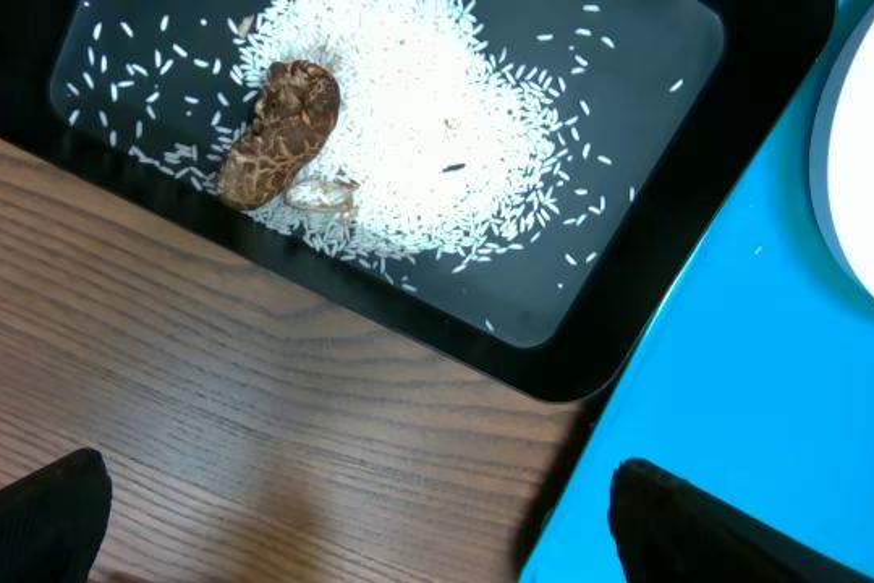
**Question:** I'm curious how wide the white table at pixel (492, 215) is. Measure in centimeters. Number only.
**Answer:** No white table in this image

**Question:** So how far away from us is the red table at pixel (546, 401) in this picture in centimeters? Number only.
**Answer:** No red table in this image

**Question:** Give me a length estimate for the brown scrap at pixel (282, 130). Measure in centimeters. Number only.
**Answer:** 6

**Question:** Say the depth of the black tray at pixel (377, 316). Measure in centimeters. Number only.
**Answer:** 22

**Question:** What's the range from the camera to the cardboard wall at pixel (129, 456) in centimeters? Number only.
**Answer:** No cardboard wall in view

